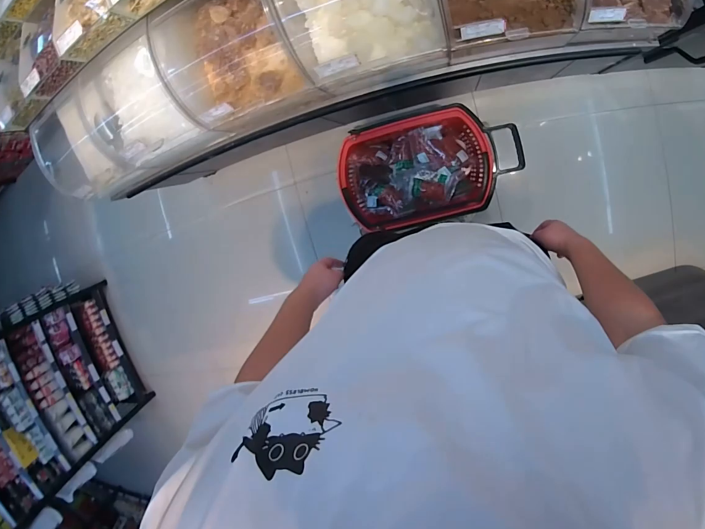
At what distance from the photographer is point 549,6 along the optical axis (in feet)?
1.96

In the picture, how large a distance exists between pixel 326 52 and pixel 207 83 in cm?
32.4

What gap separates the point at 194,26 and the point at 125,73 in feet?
0.77

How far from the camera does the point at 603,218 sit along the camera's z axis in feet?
4.21

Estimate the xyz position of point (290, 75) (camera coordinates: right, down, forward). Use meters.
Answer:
(-0.169, -0.459, 0.846)

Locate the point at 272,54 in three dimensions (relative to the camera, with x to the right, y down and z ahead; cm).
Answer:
(-21.8, -50.9, 82.2)

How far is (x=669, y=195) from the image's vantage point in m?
1.17

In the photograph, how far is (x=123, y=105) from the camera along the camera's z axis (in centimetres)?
86.2

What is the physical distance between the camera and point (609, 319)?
35.8 centimetres

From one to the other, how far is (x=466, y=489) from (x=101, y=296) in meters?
2.46

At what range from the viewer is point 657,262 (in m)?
1.27

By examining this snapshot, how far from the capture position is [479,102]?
50.77 inches

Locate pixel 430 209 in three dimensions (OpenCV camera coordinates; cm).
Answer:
(23.5, -16.6, 112.7)

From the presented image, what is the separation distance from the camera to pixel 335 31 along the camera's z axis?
0.75 m

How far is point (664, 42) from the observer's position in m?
0.60

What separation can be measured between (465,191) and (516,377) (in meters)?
0.99

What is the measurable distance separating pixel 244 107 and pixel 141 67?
34.9cm
